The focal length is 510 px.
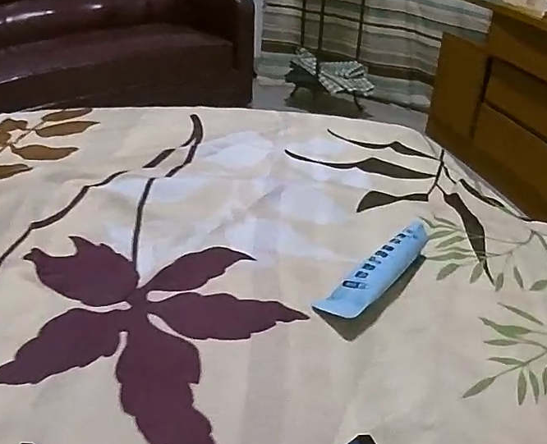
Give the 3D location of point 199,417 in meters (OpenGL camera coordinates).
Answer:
(-0.024, -0.067, -0.162)

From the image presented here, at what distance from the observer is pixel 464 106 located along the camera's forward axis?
76.23 inches

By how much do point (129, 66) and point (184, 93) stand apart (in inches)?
10.69

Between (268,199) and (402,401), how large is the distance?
0.146 meters

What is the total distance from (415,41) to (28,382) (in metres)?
2.495

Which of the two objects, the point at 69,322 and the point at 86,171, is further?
the point at 86,171

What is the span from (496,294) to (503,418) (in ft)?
0.272

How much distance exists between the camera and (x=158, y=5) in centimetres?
217.6

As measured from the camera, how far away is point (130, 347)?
0.607 ft

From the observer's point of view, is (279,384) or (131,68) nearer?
(279,384)

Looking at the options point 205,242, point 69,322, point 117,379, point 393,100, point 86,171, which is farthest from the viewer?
point 393,100

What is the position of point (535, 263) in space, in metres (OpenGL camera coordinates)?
(0.160, -0.018, -0.276)

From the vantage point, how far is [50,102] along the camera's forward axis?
164.6cm

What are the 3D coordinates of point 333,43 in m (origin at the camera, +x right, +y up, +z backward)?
(0.309, 0.873, -2.336)

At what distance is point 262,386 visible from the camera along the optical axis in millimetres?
177

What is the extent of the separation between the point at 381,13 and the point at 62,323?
242.1 centimetres

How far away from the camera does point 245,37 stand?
6.660 ft

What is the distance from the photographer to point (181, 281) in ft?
0.733

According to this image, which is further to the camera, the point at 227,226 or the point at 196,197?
the point at 196,197

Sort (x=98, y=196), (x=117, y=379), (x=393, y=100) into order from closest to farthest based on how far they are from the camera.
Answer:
(x=117, y=379) → (x=98, y=196) → (x=393, y=100)

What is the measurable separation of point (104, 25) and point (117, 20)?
0.066 m

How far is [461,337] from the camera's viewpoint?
8.43 inches

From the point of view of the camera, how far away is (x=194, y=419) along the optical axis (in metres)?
0.160
